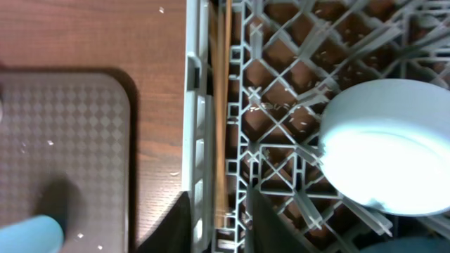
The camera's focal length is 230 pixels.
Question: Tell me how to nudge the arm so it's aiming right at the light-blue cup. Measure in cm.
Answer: 23.7 to the left, then 17.1 down

